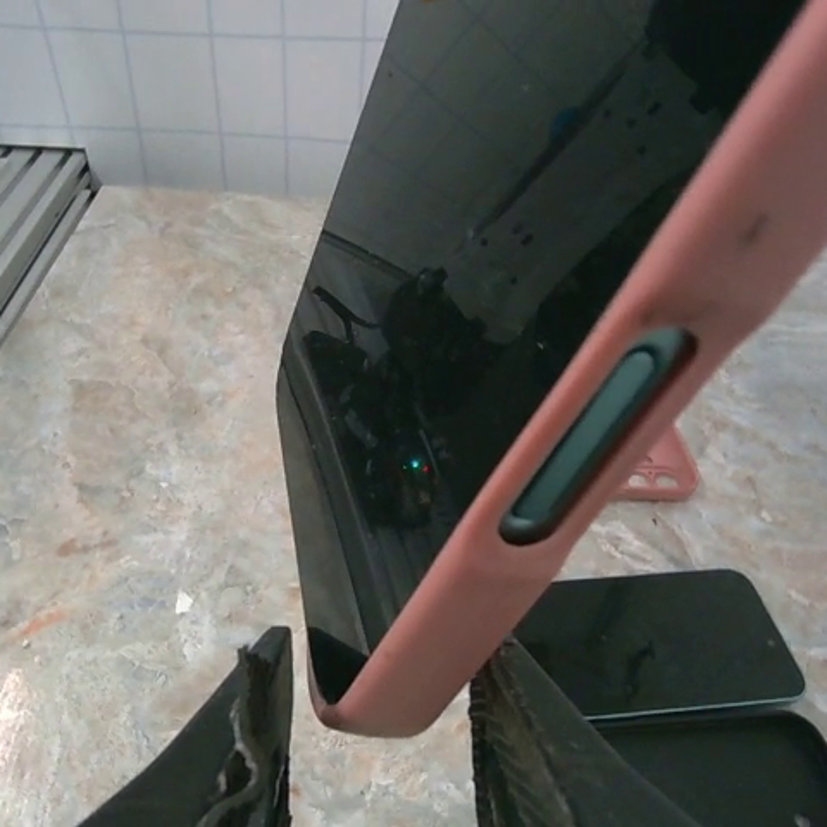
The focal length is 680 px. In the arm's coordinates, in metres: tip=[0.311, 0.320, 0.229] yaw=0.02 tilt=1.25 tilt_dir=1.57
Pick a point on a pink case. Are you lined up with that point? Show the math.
Pink case: at (624, 345)
Going straight down, the gripper lands at: (386, 660)
Error right in the image ≈ 0.011 m
Error up in the image ≈ -0.008 m, after correcting for the viewing angle (in raw pixels, the point is above the landing spot)
Image right, in the arm's axes = (cos(yaw), sin(yaw)) = (cos(0.02), sin(0.02)) = (1.000, 0.020)
Image up, in the arm's axes = (-sin(yaw), cos(yaw)) = (-0.020, 1.000)
Move = error right × image right + error up × image up = 0.011 × (1.000, 0.020) + (-0.008) × (-0.020, 1.000) = (0.011, -0.008) m
Target = tip + move = (0.311, 0.320) + (0.011, -0.008) = (0.322, 0.312) m
Distance to move = √(0.011² + (-0.008)²) = 0.014 m
Lined up (within 0.02 m)? 0.014 < 0.02, so yes
